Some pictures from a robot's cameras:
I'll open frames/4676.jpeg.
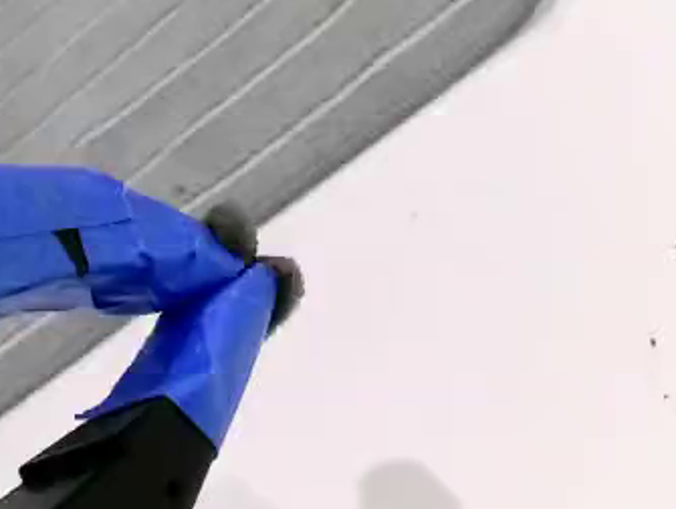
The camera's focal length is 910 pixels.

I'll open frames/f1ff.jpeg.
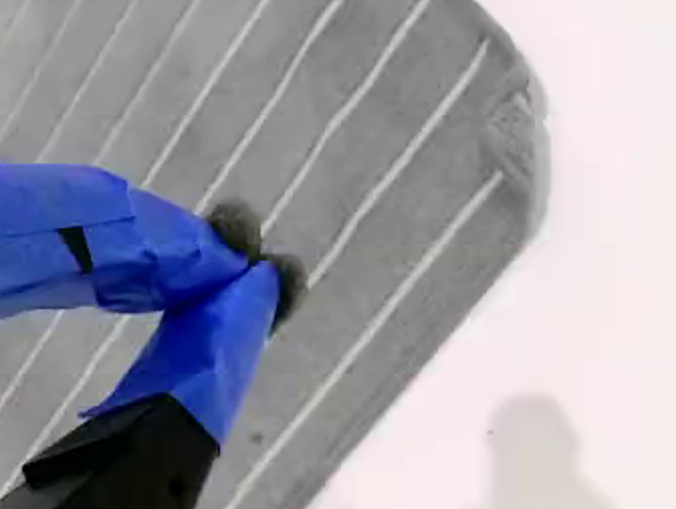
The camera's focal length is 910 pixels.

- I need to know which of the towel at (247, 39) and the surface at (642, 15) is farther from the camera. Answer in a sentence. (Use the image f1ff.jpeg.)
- The towel at (247, 39) is farther.
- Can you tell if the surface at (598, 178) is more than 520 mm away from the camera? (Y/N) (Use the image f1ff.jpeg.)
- N
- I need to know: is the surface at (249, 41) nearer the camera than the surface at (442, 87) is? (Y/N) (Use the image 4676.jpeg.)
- N
